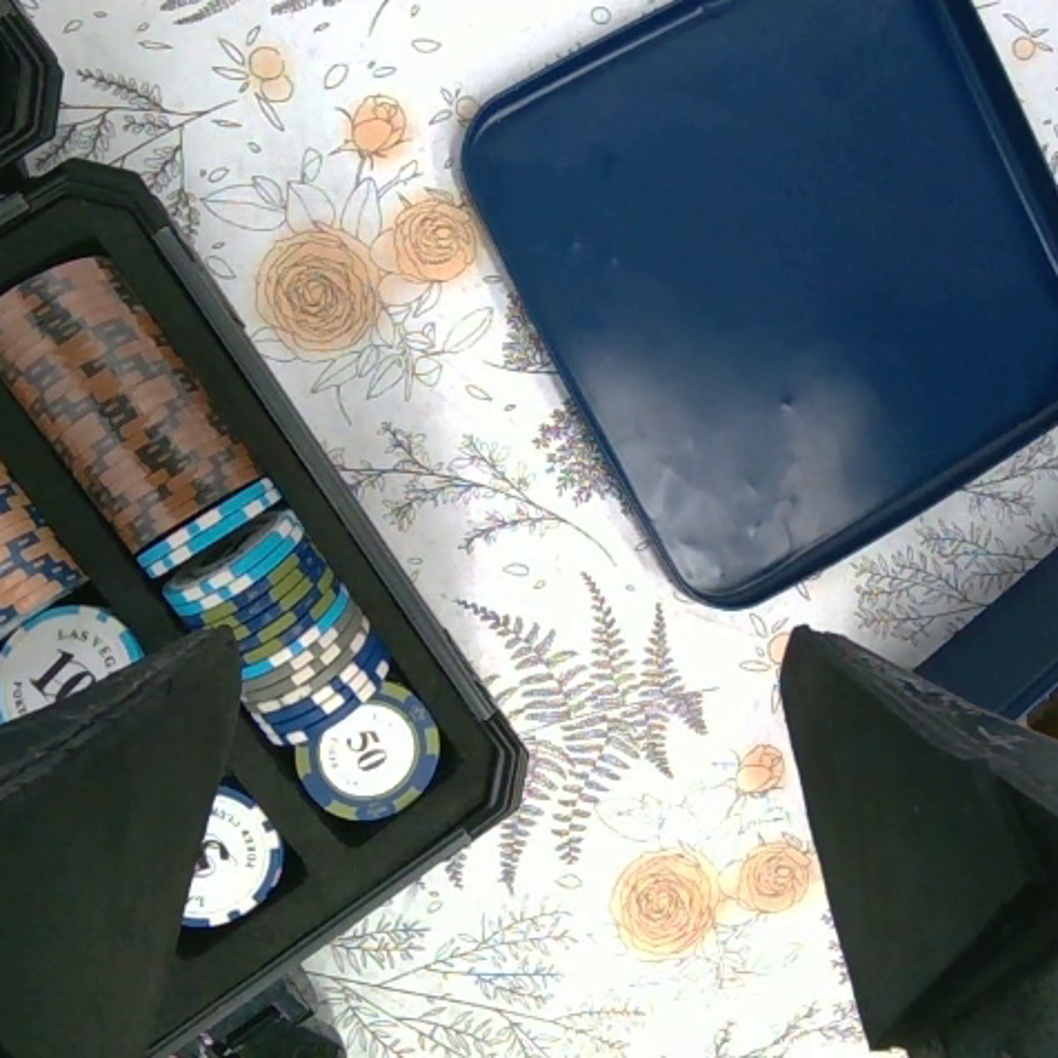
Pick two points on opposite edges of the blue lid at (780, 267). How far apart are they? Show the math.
Actual span ≈ 19.2 cm
Edges: (563, 381), (1035, 136)
Span in pixels = √((1035 − 563)² + (381 − 136)²) = 532 px
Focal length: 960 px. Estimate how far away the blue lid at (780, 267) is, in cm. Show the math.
Depth = focal length × actual span ÷ span in pixels = 960 × 19.2 ÷ 532 = 34.6 cm
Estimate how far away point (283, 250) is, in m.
0.300
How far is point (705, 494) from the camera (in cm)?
32.8
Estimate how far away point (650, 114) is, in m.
0.318
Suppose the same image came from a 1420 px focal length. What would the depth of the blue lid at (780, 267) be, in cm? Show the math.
Depth = focal length × actual span ÷ span in pixels = 1420 × 19.2 ÷ 532 = 51.2 cm
